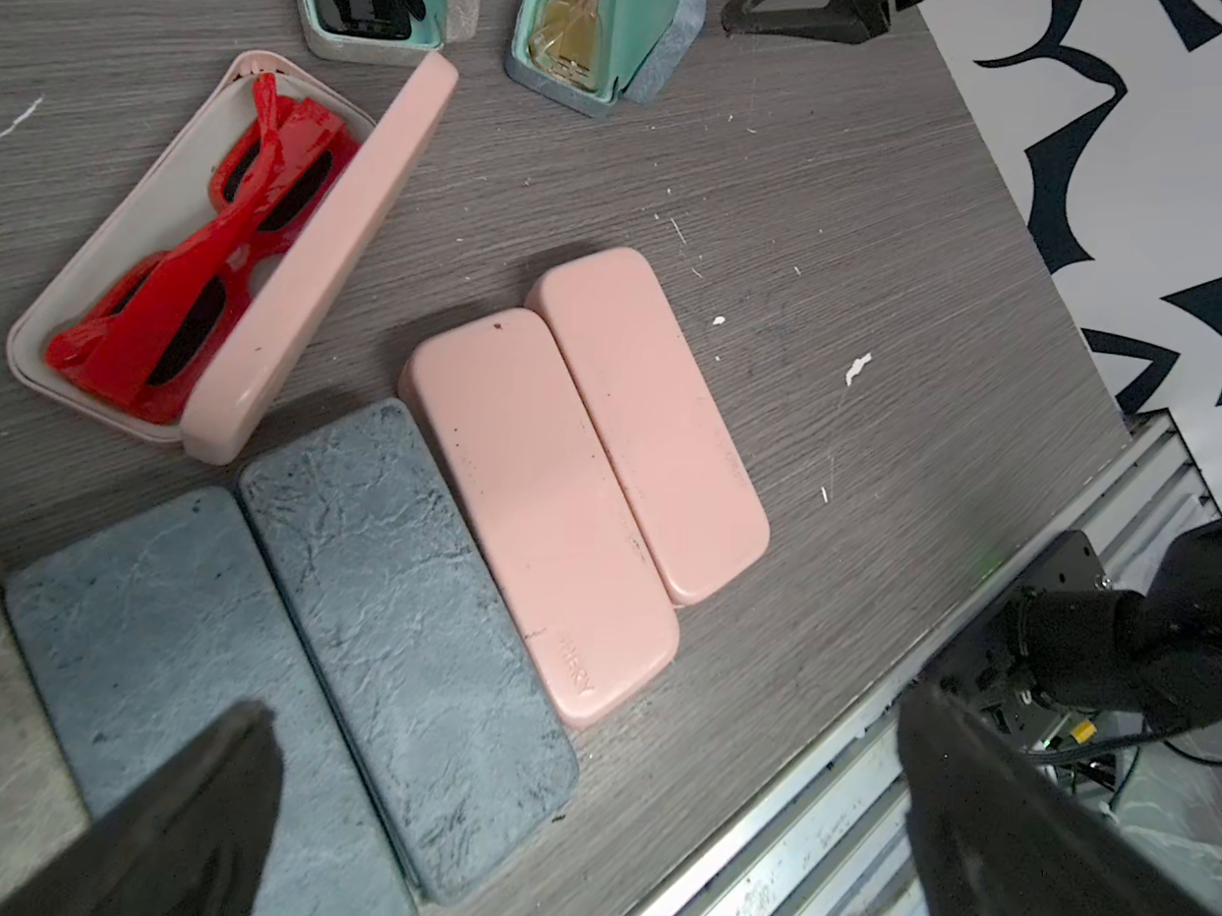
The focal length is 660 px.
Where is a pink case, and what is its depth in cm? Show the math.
Pixel: (488, 390)
Endpoints: (457, 329), (637, 690)
Size in pixels = √((637 − 457)² + (690 − 329)²) = 403 px
Physical size ≈ 16.2 cm
Depth = focal length × physical size / size in pixels = 660 × 16.2 / 403 = 26.5 cm
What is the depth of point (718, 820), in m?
0.31
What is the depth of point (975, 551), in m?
0.44
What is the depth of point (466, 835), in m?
0.23
